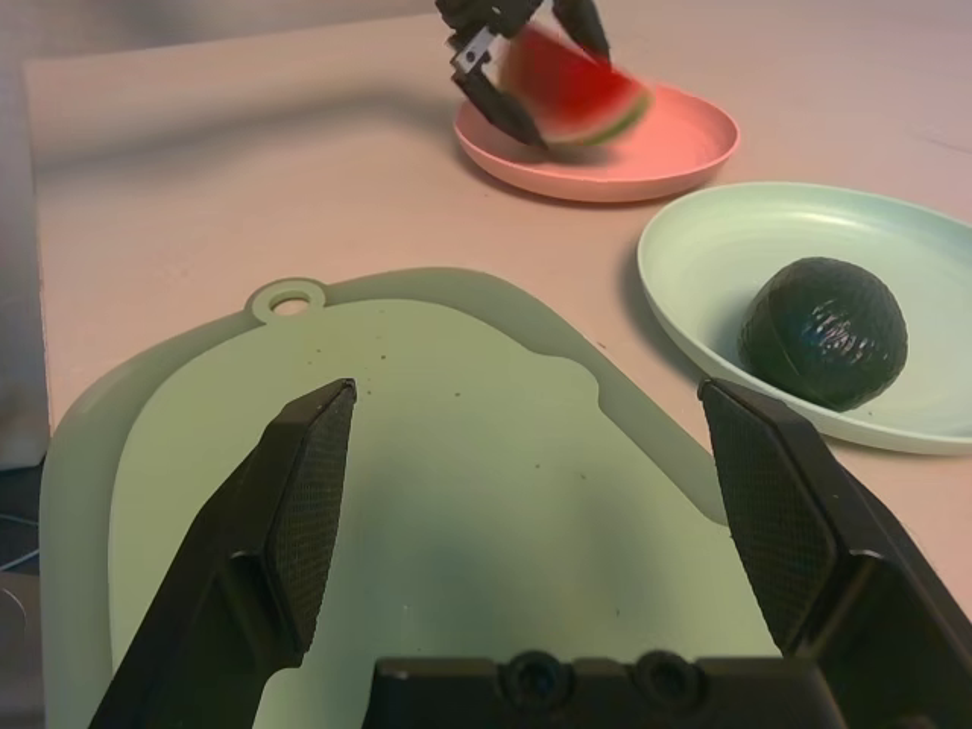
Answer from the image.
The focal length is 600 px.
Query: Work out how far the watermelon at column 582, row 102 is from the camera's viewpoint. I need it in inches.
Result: The watermelon at column 582, row 102 sits about 14.9 inches away.
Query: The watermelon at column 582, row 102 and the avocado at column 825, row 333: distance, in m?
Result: Around 0.235 meters, point to point.
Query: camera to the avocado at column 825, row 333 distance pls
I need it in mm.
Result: Its depth is about 213 millimeters.
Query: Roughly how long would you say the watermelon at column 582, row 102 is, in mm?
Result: 94 millimeters end to end.
